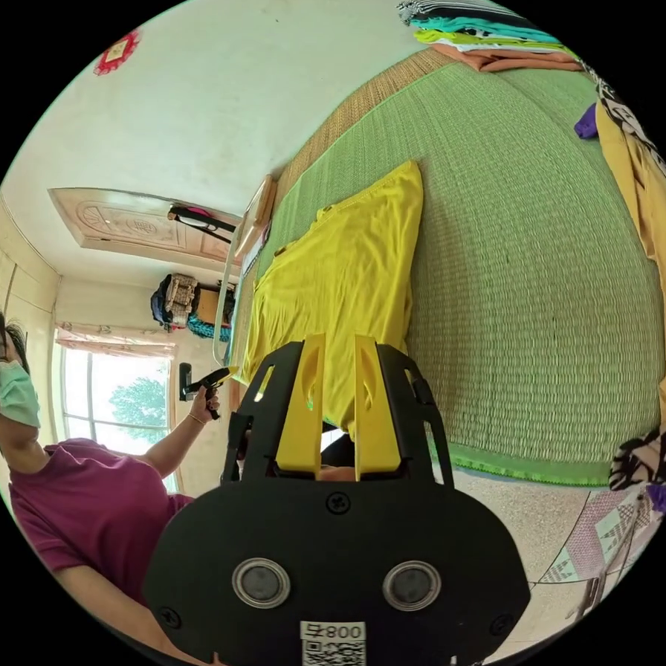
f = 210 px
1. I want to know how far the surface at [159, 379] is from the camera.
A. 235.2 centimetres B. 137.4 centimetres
A
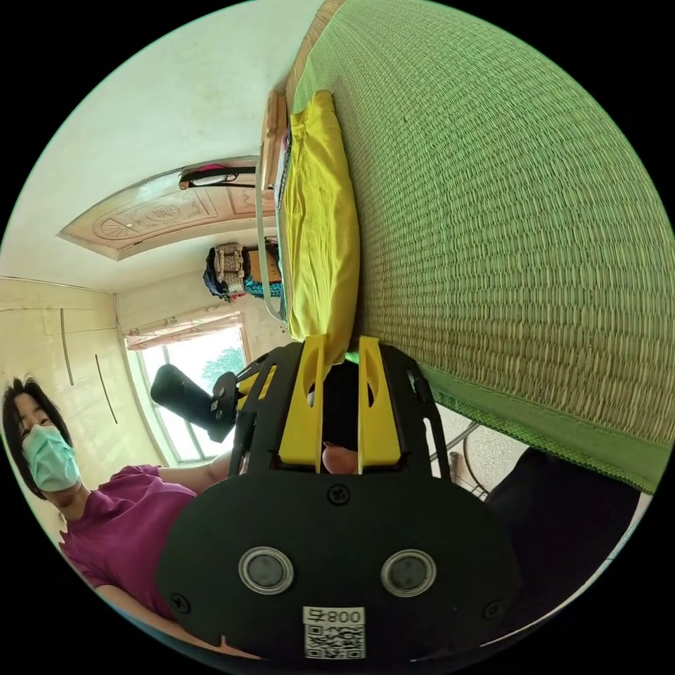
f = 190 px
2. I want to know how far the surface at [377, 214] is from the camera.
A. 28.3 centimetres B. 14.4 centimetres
B
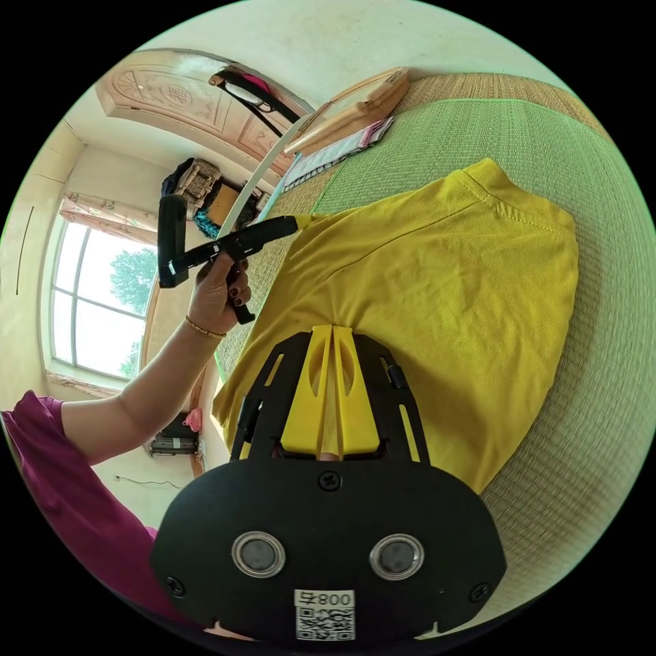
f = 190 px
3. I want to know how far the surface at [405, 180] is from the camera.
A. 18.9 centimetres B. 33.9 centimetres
A
